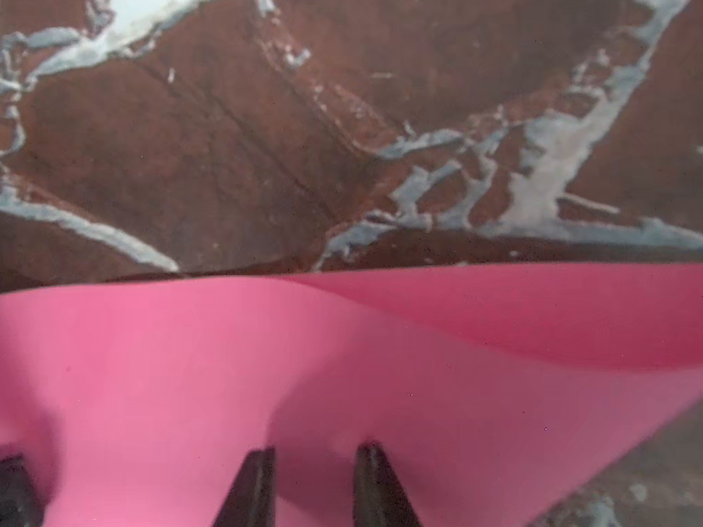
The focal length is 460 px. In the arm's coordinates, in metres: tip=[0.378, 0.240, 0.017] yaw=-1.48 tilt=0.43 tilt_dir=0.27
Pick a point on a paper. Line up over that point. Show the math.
Paper: at (165, 375)
Spot straight below the gripper: (315, 471)
Gap right in the picture ~ -0.032 m
Gap up in the picture ~ 0.017 m
Picture right, in the arm's axes = (cos(yaw), sin(yaw)) = (cos(-1.48), sin(-1.48)) = (0.091, -0.996)
Picture up, in the arm's axes = (-sin(yaw), cos(yaw)) = (0.996, 0.091)
Move = gap right * picture right + gap up * picture up = -0.032 * (0.091, -0.996) + 0.017 * (0.996, 0.091) = (0.014, 0.033) m
New position = tip + move = (0.378, 0.240) + (0.014, 0.033) = (0.392, 0.273) m
Distance to move = sqrt(0.014**2 + 0.033**2) = 0.036 m
Lined up to begin with (within 0.02 m)? 0.036 >= 0.02, so no
